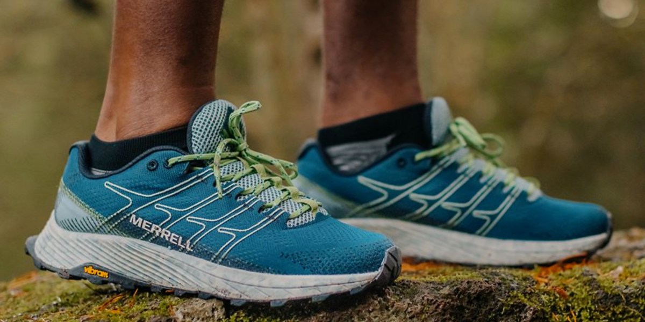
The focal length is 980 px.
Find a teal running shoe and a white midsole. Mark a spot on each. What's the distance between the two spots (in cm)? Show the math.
Teal running shoe: at (206, 224), depth: about 74.8 cm
White midsole: at (181, 266), depth: about 74.8 cm
Gap in the image plane: about 3.8 cm
Depth gap = 74.8 - 74.8 = 0.0 cm
Distance = sqrt(gap in the image plane^2 + depth gap^2) = sqrt(3.8^2 + 0.0^2) = 3.8 cm
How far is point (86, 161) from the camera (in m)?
0.798
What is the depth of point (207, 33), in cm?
77.1
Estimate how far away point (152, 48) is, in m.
0.761
